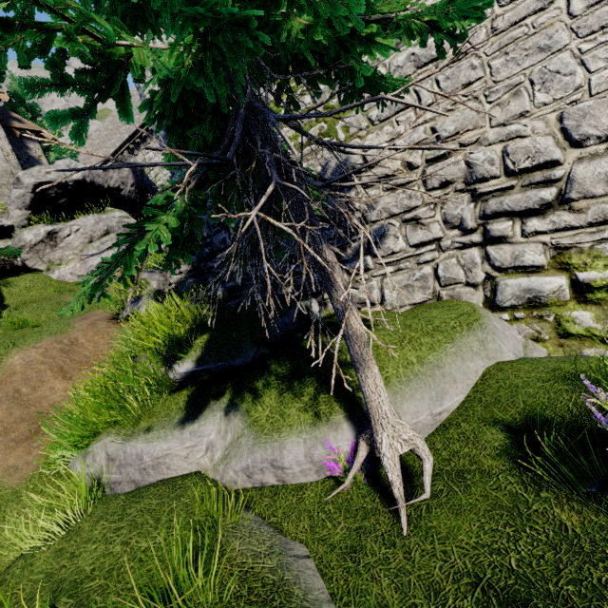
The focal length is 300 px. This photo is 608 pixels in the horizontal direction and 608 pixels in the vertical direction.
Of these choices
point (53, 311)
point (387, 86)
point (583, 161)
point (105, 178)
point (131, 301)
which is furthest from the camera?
point (105, 178)

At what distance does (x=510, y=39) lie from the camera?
443 cm

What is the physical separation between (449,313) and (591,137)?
2869 mm

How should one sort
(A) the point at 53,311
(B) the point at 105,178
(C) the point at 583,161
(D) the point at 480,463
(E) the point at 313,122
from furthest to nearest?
(B) the point at 105,178 > (A) the point at 53,311 > (E) the point at 313,122 > (C) the point at 583,161 > (D) the point at 480,463

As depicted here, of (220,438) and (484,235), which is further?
(484,235)

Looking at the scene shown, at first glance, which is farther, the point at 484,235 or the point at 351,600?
the point at 484,235

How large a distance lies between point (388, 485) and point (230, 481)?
6.39ft

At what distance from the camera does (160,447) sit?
13.7 ft

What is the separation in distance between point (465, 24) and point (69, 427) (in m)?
7.55

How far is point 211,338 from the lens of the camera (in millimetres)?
5395

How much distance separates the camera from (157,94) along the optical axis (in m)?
3.40

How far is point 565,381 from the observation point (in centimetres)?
307

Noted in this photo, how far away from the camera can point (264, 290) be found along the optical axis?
6.79m

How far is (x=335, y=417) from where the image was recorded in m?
3.73

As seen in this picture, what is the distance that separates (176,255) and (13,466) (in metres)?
5.34

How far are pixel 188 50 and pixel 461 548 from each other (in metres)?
4.03

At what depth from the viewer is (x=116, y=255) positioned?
2062mm

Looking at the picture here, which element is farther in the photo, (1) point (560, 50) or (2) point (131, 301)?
(2) point (131, 301)

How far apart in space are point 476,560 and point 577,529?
0.72 metres

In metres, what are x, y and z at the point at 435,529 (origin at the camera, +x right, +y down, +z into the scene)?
(1.11, 1.90, 2.56)

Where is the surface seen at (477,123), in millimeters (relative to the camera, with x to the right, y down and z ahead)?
(2716, -2835, 4762)

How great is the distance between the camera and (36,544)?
11.4ft

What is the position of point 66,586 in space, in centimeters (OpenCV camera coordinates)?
(-223, 266, 286)
